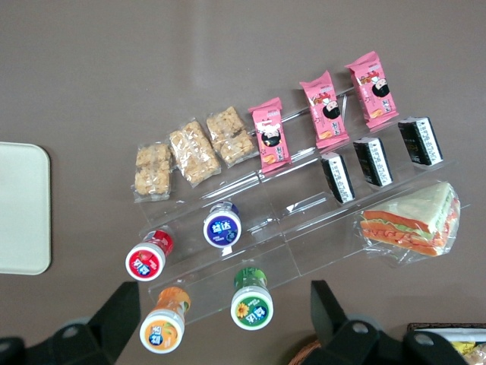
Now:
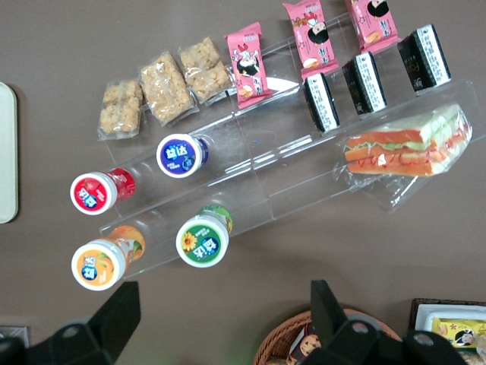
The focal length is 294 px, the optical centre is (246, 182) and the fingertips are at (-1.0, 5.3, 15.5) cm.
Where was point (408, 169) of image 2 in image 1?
[416, 247]
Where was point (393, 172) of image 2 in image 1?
[403, 246]
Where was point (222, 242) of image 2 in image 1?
[270, 308]
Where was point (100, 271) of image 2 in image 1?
[165, 338]
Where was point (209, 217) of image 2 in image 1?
[257, 287]
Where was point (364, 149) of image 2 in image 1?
[378, 223]
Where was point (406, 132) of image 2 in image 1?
[416, 222]
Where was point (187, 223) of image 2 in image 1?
[241, 295]
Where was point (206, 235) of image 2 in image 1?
[257, 304]
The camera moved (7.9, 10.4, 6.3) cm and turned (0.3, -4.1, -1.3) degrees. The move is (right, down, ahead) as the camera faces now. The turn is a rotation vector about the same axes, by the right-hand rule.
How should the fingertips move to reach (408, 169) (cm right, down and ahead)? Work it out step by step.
In image 1: (416, 247)
Lens distortion: small
Without the rotation = (416, 247) rotated by (-0.3, 4.1, 1.3) degrees = (444, 256)
Parallax in y = 256 − 169 = 87 px
Pixels from centre = 256 − 182 = 74 px
Depth = (focal length × move down − pixels from centre × move ahead) / parallax = (294 × 10.4 − 74 × 6.3) / 87 = (3057.6 − 466.2) / 87 = 2591.4 / 87 = 29.8 cm
Right of the camera ≈ 16.6 cm
Down from the camera ≈ -1.4 cm
From the fingertips = (right, down, depth) − fingertips = (16.6, -1.4, 29.8) − (-1.0, 5.3, 15.5) = (17.6, -6.7, 14.3) cm
Between the fingers? no
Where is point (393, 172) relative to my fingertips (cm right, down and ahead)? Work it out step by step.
In image 1: (403, 246)
Lens distortion: small
Without the rotation = (403, 246) rotated by (-0.3, 4.1, 1.3) degrees = (430, 254)
Parallax in y = 254 − 172 = 82 px
Pixels from centre = 254 − 182 = 72 px
Depth = (focal length × move down − pixels from centre × move ahead) / parallax = (294 × 10.4 − 72 × 6.3) / 82 = (3057.6 − 453.6) / 82 = 2604 / 82 = 31.8 cm
Right of the camera ≈ 16.1 cm
Down from the camera ≈ -1.2 cm
From the fingertips = (right, down, depth) − fingertips = (16.1, -1.2, 31.8) − (-1.0, 5.3, 15.5) = (17.1, -6.5, 16.3) cm
Between the fingers? no
